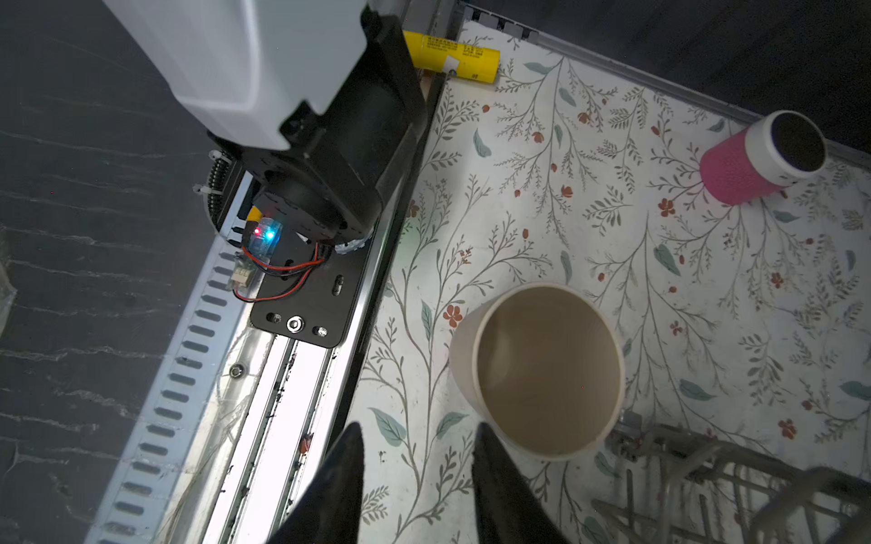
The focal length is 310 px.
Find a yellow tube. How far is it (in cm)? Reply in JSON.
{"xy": [440, 55], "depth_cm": 28.1}
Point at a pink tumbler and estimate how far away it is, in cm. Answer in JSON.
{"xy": [775, 153], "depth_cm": 25.7}
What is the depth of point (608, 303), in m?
0.272
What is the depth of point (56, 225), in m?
0.228
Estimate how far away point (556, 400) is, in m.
0.180
